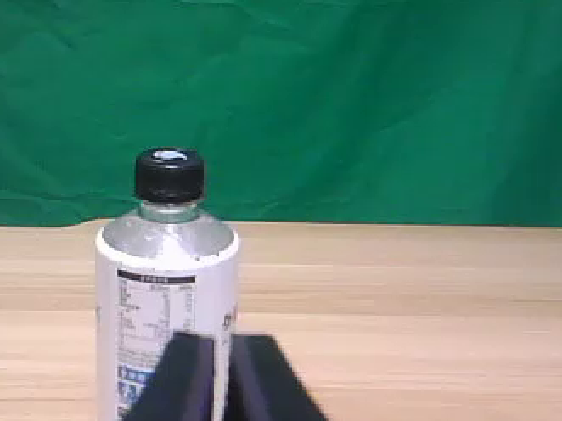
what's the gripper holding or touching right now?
nothing that i can clearly see
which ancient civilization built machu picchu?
machu picchu was built by the inca.
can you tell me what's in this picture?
a bottle with a white label and a black cap stands on a light wooden surface in front of a green cloth, with blurry dark gripper fingers at the bottom.
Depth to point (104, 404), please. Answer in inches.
15.2
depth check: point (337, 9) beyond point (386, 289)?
yep
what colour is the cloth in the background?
the cloth at the back is green.
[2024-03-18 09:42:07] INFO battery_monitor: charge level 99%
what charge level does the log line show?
99%
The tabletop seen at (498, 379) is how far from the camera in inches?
22.6
